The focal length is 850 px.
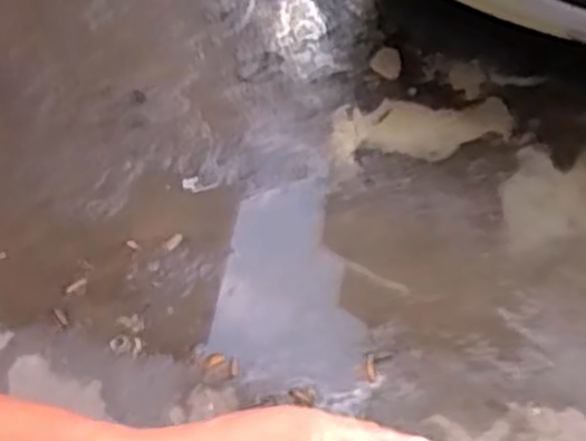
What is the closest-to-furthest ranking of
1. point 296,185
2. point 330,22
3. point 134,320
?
point 134,320 → point 296,185 → point 330,22

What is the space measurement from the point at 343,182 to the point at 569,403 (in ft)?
1.995

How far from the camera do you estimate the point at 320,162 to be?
6.035ft

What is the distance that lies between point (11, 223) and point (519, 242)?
104.5 cm

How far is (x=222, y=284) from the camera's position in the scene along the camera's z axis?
67.54 inches

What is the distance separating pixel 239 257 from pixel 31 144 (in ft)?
1.738

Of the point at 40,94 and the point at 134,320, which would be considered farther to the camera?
the point at 40,94

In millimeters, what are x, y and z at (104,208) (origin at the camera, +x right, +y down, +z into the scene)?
(-401, -27, 1783)

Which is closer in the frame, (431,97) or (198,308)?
(198,308)

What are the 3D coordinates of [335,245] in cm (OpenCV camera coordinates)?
(8.4, 5.0, 176.3)

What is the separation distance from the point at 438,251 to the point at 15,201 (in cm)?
89.0

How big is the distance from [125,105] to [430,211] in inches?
27.65

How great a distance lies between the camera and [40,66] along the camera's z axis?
1901 mm

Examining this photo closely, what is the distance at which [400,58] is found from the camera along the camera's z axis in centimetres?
199.0

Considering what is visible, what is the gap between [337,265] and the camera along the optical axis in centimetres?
174.5

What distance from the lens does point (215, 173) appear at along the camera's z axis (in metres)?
1.831

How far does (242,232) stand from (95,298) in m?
0.333

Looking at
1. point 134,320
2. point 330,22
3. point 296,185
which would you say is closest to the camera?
point 134,320

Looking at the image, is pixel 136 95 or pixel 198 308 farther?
pixel 136 95

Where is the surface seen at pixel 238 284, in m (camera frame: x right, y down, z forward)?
(-0.112, 0.130, 1.732)

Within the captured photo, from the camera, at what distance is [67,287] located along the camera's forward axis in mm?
1699

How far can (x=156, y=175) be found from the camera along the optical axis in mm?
1822

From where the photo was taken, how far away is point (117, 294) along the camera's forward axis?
1681 mm
